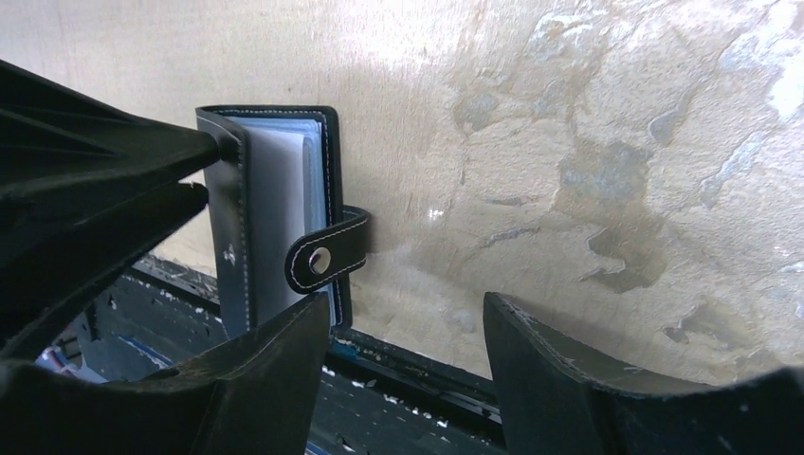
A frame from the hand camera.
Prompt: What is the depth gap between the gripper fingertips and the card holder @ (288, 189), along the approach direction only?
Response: The card holder @ (288, 189) is 1.7 in ahead.

